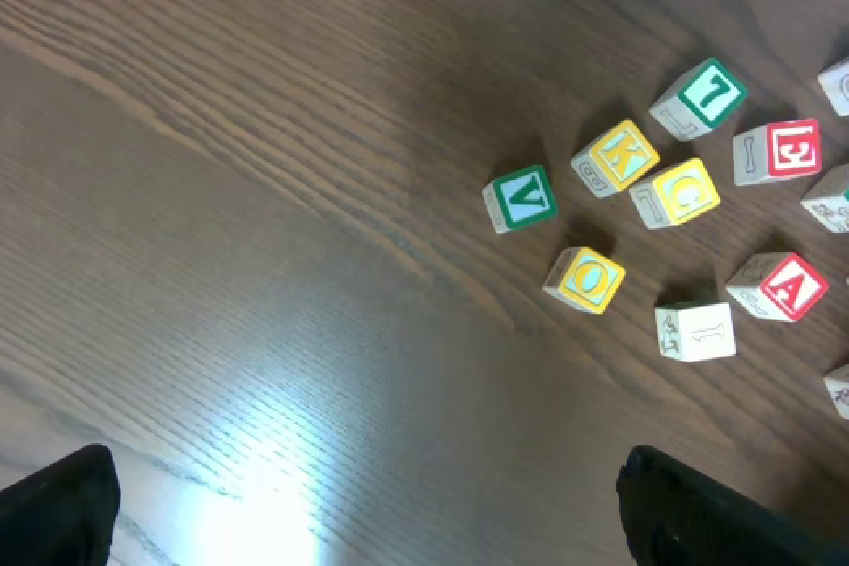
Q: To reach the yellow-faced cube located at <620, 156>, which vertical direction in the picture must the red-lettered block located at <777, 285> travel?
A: up
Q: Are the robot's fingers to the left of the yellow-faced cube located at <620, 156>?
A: yes
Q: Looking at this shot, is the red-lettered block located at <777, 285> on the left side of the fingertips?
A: no
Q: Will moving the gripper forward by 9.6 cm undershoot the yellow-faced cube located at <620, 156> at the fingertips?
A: yes
